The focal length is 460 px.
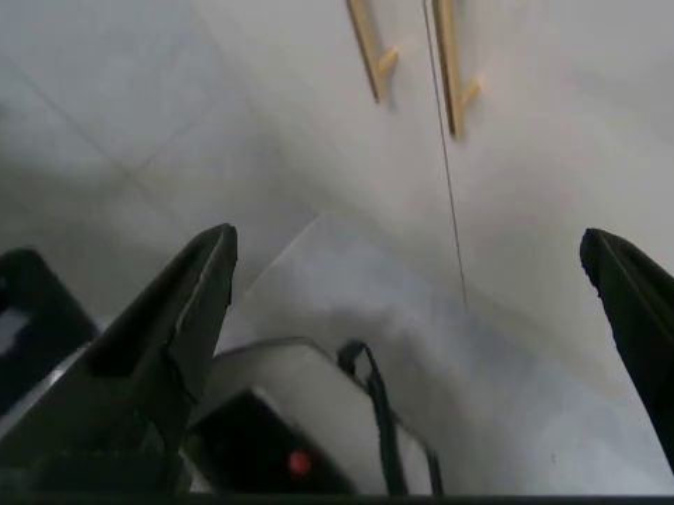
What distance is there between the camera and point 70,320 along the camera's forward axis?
55.6 cm

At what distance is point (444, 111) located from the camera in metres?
0.43

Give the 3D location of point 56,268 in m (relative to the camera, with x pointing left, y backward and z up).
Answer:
(0.416, -0.725, -0.024)

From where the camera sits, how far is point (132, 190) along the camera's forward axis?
73.2 cm

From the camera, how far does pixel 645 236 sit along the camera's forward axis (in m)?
0.37

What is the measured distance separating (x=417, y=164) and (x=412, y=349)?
1.345 feet

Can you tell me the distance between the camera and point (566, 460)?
66.4cm

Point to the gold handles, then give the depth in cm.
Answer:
[450, 59], 35.5 cm

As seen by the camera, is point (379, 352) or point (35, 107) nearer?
point (35, 107)

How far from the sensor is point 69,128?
0.63 metres

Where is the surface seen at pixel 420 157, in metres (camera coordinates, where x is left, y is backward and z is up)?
(-0.099, -0.533, 0.112)

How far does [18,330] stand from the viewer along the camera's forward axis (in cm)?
53.8

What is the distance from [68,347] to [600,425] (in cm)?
72.8

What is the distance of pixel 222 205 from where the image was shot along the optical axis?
33.61 inches

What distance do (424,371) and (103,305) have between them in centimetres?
55.9

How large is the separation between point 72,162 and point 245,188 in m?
0.28

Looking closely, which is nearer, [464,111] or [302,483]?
[464,111]

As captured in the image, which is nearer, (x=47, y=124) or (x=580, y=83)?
(x=580, y=83)
